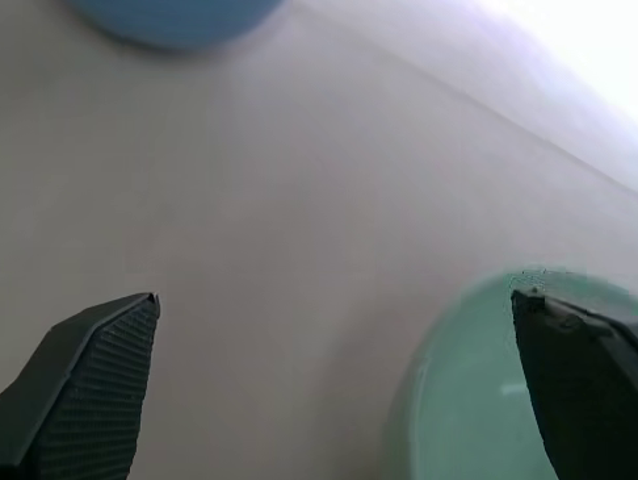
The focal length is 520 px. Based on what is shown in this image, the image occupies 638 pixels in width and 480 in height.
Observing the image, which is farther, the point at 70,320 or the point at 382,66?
the point at 382,66

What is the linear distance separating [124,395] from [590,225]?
29.4 cm

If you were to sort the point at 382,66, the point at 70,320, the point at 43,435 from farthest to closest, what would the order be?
the point at 382,66, the point at 70,320, the point at 43,435

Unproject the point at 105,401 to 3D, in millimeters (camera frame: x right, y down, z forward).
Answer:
(-31, 23, 72)

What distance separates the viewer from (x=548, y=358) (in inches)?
3.45

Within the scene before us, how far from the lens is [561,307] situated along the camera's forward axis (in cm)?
8.5

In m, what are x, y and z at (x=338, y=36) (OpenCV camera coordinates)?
(0.011, -0.117, 0.300)

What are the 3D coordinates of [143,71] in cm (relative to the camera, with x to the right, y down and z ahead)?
(-7.5, -7.2, 21.8)

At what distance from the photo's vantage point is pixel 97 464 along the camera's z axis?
0.07 meters

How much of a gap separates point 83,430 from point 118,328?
1.8 cm

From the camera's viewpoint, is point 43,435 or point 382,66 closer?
point 43,435

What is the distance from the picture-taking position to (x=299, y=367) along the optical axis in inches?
6.71

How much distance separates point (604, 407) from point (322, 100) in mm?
214

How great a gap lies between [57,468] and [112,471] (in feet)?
0.05

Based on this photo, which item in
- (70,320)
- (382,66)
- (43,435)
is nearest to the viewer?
(43,435)

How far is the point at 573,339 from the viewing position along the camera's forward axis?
0.263 ft

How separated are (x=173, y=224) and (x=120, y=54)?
0.09 meters

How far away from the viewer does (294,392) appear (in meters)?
0.16

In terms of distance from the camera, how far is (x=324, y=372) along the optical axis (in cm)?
17.2

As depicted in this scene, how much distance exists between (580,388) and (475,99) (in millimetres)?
277

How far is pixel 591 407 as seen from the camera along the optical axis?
0.248ft

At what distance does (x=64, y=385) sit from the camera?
6.3cm
